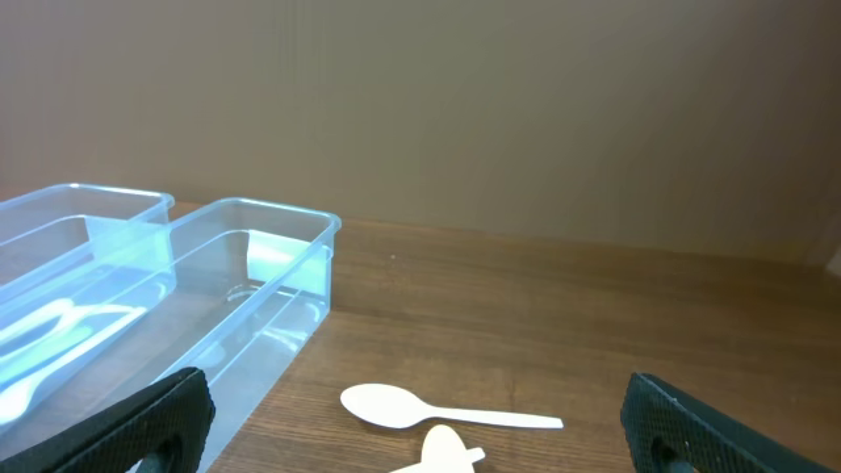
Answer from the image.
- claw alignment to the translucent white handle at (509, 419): right by 2.7 inches / down by 7.5 inches
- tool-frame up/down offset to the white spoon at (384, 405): down by 6.7 inches
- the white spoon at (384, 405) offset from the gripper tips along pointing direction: 6.3 inches
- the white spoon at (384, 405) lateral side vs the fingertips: left
